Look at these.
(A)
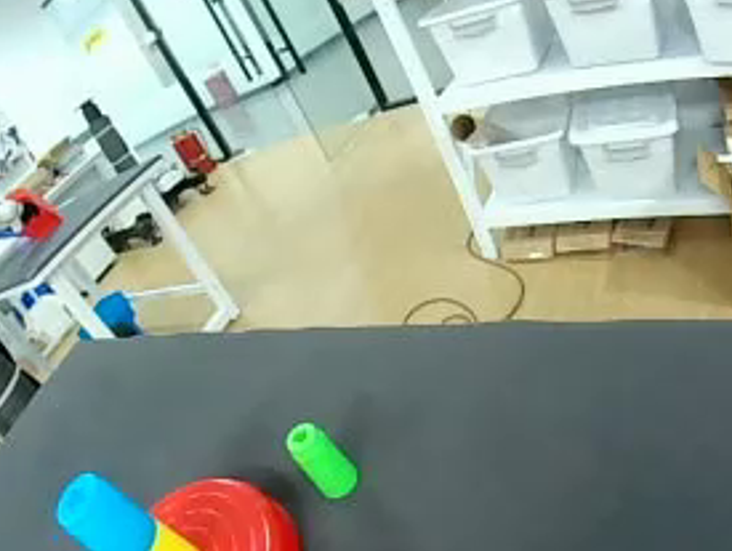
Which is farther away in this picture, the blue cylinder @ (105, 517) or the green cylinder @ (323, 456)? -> the green cylinder
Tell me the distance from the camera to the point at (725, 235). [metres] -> 1.42 m
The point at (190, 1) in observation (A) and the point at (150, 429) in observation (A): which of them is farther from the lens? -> the point at (190, 1) in observation (A)
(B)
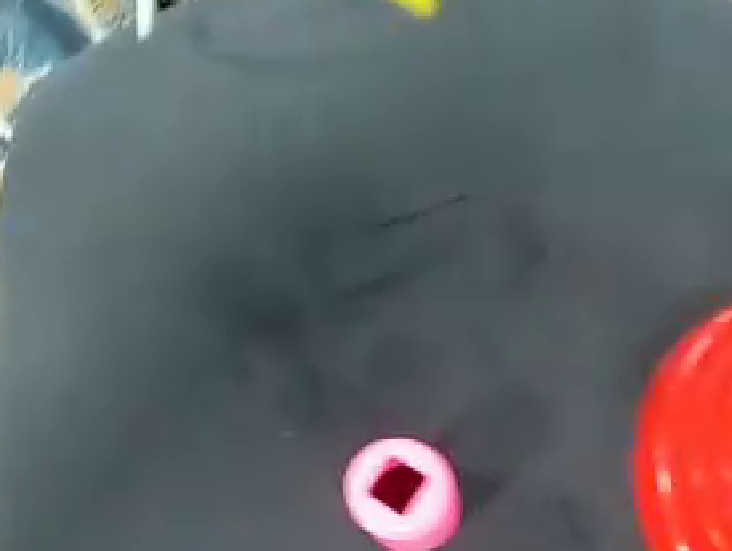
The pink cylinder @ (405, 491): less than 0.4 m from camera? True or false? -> true
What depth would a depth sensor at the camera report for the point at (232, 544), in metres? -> 0.23 m
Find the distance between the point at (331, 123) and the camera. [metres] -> 0.35 m
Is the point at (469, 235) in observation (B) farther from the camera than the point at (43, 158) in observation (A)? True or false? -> false
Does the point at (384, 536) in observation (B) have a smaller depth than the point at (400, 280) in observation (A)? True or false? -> true
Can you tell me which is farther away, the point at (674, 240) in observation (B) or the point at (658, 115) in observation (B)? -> the point at (658, 115) in observation (B)
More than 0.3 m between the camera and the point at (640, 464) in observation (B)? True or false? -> false
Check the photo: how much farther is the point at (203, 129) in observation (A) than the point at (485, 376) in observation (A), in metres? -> 4.18 m
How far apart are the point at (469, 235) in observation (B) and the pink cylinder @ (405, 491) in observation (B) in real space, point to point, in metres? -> 0.14 m
